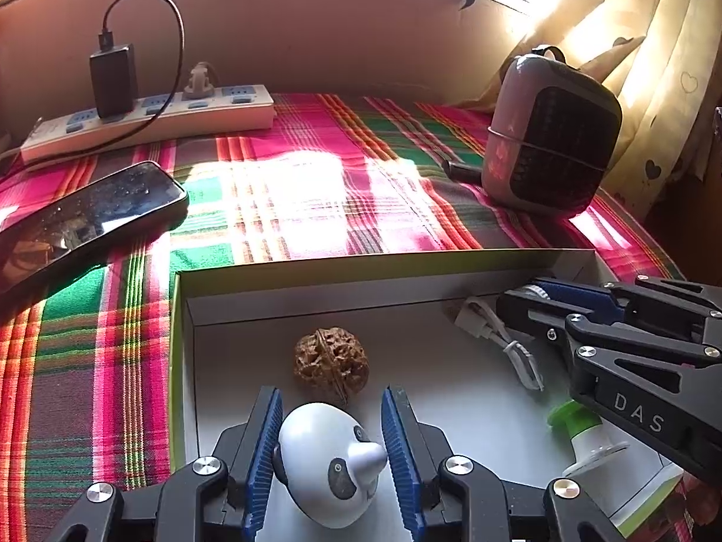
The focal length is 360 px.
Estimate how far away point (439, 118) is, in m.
0.41
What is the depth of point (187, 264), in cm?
18.3
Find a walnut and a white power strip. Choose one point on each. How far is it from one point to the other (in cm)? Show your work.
Walnut: pixel (331, 362), depth ≈ 12.9 cm
White power strip: pixel (240, 107), depth ≈ 28.5 cm
Gap across the image ≈ 21.4 cm
Depth gap = 28.5 - 12.9 = 15.6 cm
Distance = √(gap across the image² + depth gap²) = √(21.4² + 15.6²) = 26.5 cm
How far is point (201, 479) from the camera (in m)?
0.07
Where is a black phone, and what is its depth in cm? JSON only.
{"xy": [139, 200], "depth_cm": 20.0}
